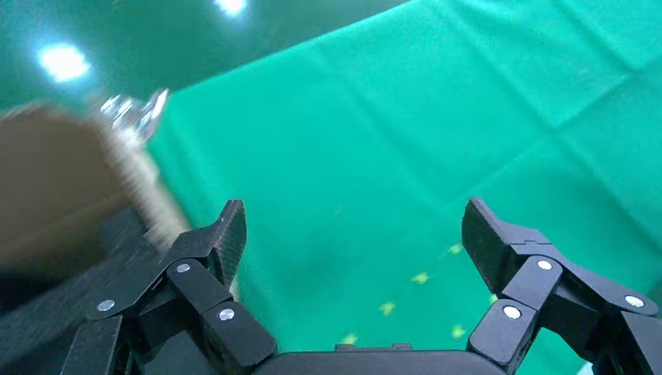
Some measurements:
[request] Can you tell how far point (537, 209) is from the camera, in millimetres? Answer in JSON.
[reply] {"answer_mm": 504}
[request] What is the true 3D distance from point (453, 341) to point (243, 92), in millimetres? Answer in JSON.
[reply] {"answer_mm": 424}
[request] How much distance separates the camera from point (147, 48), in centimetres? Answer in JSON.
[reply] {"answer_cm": 44.9}
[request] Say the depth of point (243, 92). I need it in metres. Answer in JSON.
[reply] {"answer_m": 0.461}
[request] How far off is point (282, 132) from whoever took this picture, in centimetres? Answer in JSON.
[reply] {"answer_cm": 45.6}
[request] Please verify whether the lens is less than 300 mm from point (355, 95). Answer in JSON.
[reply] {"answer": false}
